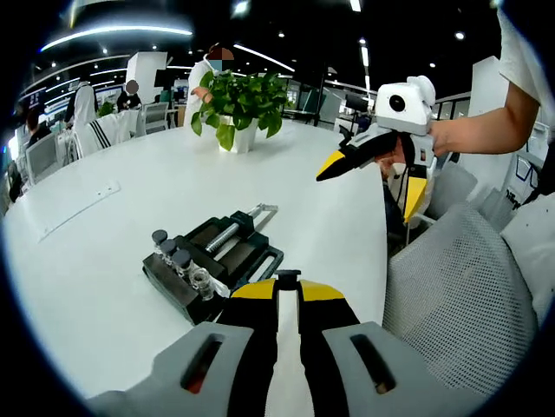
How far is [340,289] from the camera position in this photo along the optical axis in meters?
0.215

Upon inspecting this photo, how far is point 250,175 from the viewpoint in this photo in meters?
0.479

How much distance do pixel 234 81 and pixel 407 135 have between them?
0.547 metres

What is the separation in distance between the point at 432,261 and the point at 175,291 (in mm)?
312

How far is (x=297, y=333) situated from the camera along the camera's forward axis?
15.9 cm

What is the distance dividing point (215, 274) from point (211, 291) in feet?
0.058

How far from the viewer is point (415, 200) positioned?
0.516 ft

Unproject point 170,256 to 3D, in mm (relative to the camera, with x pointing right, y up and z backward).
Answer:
(-113, -53, -152)

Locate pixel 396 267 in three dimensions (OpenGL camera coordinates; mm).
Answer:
(185, -105, -247)

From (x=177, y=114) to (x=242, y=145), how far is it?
4272mm

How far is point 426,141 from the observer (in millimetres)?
172

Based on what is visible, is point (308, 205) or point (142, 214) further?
point (308, 205)

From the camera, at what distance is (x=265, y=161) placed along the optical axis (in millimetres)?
590

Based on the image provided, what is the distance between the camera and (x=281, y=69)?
490.0 centimetres

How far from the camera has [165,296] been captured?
15.5cm

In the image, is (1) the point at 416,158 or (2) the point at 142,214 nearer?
(1) the point at 416,158

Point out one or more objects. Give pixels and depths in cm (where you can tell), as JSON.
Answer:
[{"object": "uncapped vial", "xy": [201, 281], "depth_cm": 14.7}, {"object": "vise", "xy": [218, 252], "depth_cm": 21.5}, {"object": "mesh chair", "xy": [451, 287]}]

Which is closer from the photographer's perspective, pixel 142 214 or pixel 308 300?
pixel 308 300
